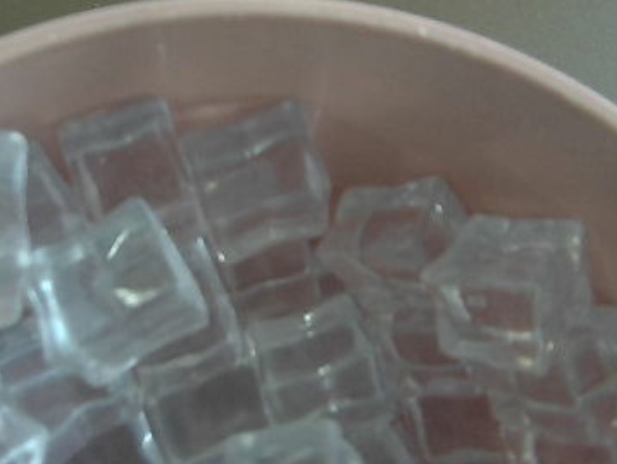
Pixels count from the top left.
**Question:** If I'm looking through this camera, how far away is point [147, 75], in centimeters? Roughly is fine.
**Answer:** 13 cm

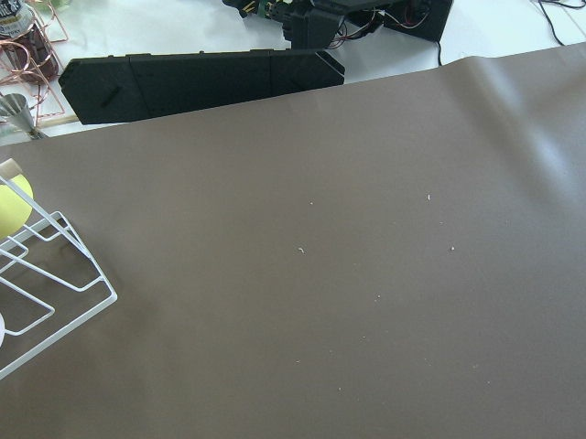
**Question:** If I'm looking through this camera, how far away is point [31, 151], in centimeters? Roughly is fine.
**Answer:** 55 cm

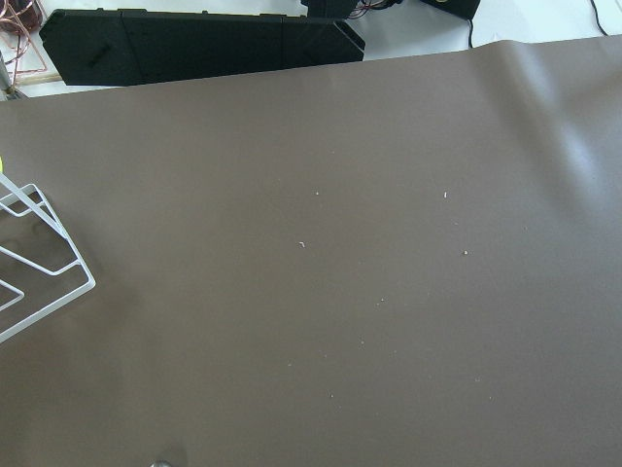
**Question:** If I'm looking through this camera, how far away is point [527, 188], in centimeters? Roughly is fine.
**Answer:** 53 cm

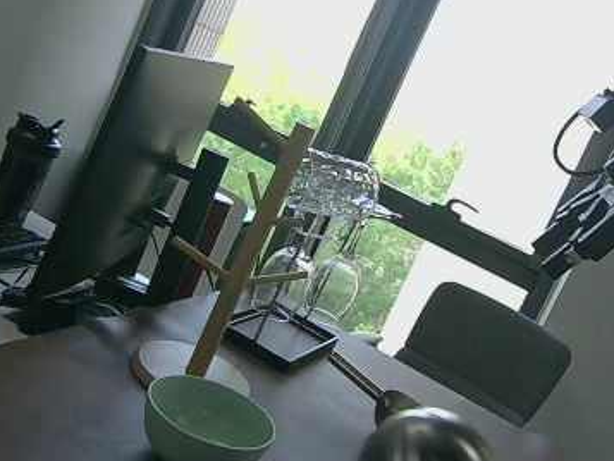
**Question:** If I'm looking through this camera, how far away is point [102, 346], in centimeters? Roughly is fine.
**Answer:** 98 cm

